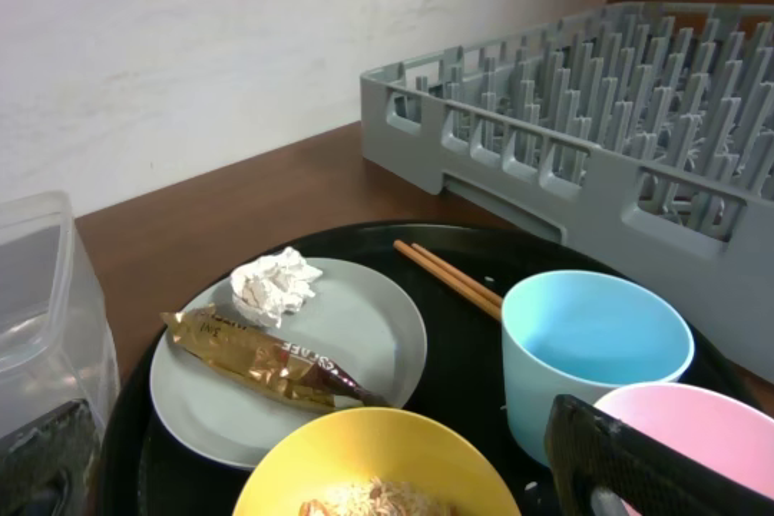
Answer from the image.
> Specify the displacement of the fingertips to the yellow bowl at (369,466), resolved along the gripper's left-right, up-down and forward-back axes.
For the jaws to reach the yellow bowl at (369,466), they need to travel 0.9 inches right, 5.1 inches down and 3.8 inches forward.
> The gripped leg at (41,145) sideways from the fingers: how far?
I can't see the gripped leg here.
